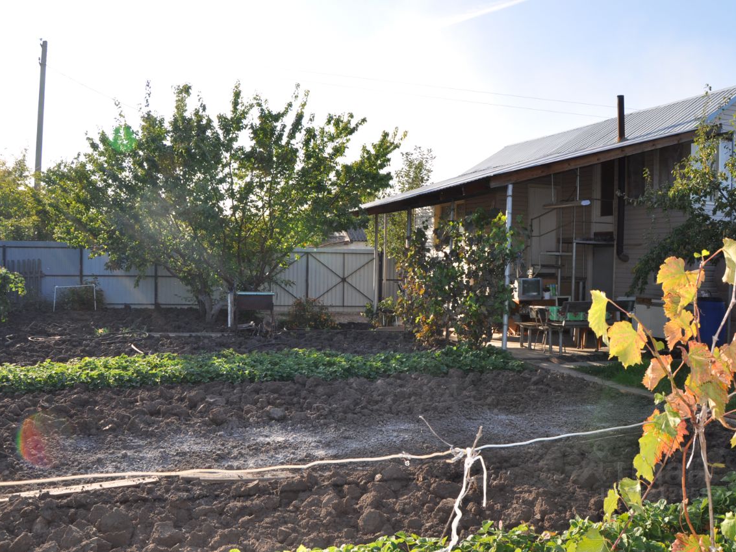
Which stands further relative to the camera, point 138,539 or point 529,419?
point 529,419

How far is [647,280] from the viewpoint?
12.4 m

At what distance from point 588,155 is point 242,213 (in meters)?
7.34

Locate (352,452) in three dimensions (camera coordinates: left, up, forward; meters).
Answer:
(0.13, -1.42, 5.32)

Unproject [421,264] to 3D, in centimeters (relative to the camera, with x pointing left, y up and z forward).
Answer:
(-87, 19, 1076)

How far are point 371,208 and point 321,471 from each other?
11794 millimetres

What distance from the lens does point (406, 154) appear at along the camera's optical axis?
24.8 m

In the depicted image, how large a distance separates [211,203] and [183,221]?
0.99 metres

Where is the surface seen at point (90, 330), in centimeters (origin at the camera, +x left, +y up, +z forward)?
(537, -105, 1287)

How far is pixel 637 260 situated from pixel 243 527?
11.0m

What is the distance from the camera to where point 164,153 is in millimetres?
13907

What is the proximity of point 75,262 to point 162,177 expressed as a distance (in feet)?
17.4

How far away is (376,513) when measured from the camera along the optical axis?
3773mm

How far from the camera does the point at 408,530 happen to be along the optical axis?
12.2 ft

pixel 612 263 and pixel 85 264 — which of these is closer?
pixel 612 263

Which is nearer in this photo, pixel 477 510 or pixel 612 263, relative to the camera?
pixel 477 510

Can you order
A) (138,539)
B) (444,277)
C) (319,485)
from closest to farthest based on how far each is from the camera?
1. (138,539)
2. (319,485)
3. (444,277)

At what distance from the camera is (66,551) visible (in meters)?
3.45

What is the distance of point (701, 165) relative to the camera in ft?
32.6

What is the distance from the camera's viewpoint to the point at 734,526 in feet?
8.86

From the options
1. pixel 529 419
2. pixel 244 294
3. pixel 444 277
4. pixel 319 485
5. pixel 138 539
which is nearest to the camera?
pixel 138 539

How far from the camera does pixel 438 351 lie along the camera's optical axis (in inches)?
382

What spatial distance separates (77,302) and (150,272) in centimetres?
203
